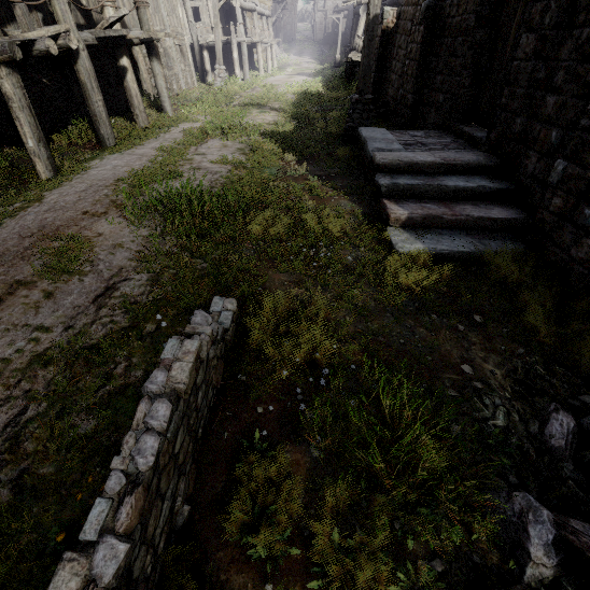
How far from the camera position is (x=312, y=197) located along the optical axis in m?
7.00

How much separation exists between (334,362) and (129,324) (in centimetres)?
232

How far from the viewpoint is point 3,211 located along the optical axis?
5604mm

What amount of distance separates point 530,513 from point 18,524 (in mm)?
3479

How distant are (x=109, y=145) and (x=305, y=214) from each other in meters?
6.89

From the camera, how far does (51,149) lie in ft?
29.8

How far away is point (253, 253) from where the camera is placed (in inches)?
210

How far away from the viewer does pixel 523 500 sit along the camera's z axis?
2597 millimetres

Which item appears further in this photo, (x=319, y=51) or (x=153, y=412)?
(x=319, y=51)

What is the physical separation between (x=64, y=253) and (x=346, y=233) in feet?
14.2

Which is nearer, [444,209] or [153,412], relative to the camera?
[153,412]

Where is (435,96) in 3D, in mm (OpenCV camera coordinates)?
(3956, -5637, 9658)

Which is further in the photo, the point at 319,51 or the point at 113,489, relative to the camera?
the point at 319,51

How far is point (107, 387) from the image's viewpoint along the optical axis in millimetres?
3250

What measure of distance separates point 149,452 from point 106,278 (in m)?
3.15

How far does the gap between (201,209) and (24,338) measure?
3.12 meters

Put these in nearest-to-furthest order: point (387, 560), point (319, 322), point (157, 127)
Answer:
point (387, 560), point (319, 322), point (157, 127)

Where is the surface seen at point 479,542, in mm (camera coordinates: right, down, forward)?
(1309, 1749, 2612)

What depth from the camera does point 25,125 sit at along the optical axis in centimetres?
684

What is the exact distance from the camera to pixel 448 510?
2617 mm

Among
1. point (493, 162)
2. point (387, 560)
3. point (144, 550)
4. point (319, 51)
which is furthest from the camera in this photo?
point (319, 51)

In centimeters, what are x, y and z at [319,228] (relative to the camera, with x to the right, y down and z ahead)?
(40, -112, 572)

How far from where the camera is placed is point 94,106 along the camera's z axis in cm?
865
